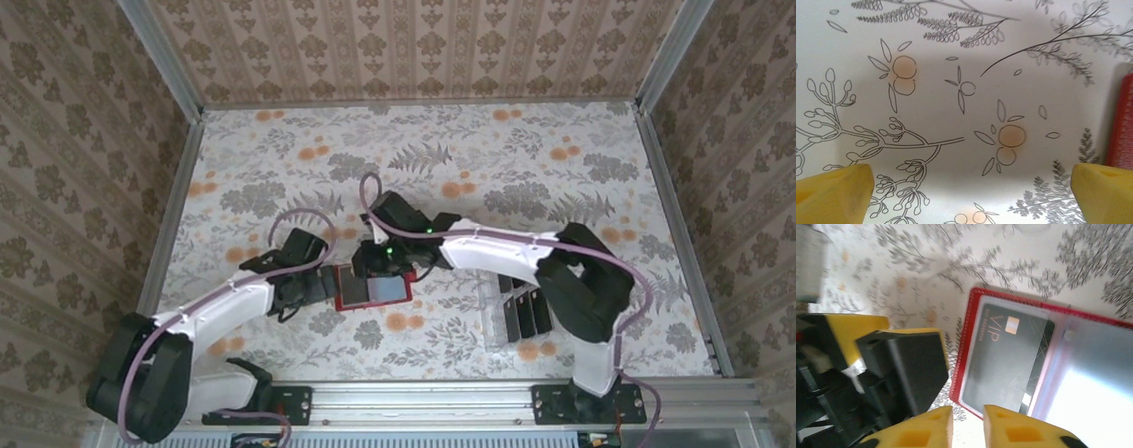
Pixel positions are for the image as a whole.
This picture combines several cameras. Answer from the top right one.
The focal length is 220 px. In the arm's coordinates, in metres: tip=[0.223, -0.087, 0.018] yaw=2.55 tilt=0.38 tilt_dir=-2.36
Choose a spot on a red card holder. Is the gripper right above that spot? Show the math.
Red card holder: at (1130, 120)
Where the gripper would land: (978, 164)
Error right in the image ≈ 0.068 m
Error up in the image ≈ 0.021 m
Image right, in the arm's axes = (cos(yaw), sin(yaw)) = (cos(2.55), sin(2.55)) = (-0.830, 0.558)
Image up, in the arm's axes = (-sin(yaw), cos(yaw)) = (-0.558, -0.830)
Move = error right × image right + error up × image up = 0.068 × (-0.830, 0.558) + 0.021 × (-0.558, -0.830) = (-0.068, 0.021) m
Goal = tip + move = (0.223, -0.087) + (-0.068, 0.021) = (0.155, -0.066) m
Distance to move = √((-0.068)² + 0.021²) = 0.071 m
Lined up (within 0.02 m)? 0.071 ≥ 0.02, so no
